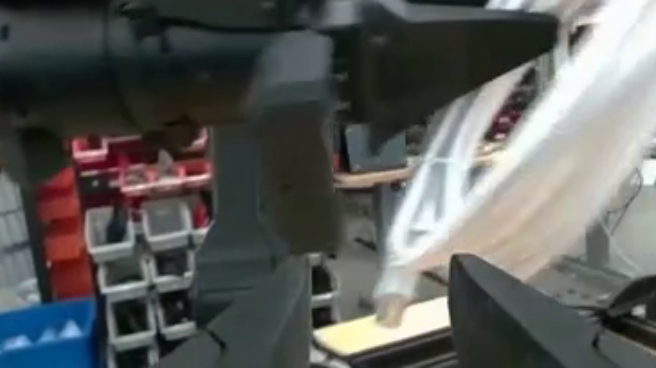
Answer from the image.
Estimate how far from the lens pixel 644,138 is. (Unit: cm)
I'd say 15.2 cm.
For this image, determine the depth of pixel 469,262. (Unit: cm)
Estimated at 10.1 cm.
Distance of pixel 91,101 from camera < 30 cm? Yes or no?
yes
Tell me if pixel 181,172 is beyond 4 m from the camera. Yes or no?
no
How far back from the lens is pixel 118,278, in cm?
That's 204.0 cm.
